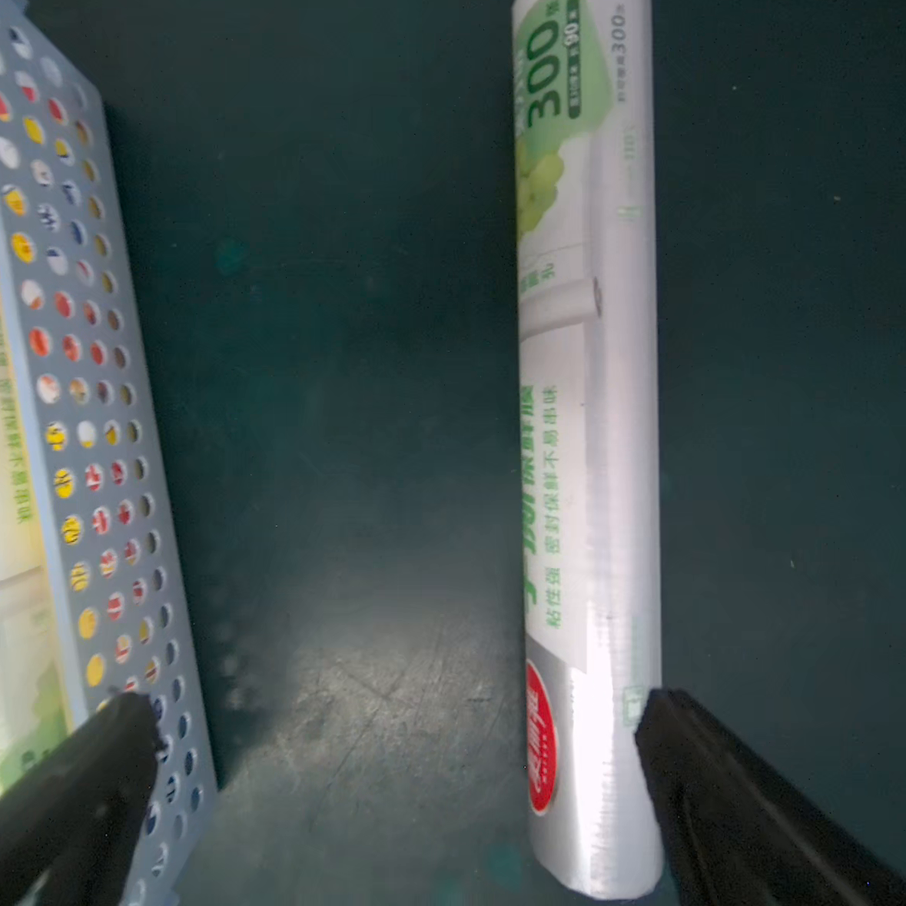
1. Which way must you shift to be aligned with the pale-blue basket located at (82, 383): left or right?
The pale-blue basket located at (82, 383)? left.
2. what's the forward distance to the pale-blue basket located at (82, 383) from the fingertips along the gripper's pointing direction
Roughly 11.4 centimeters ahead of the tips.
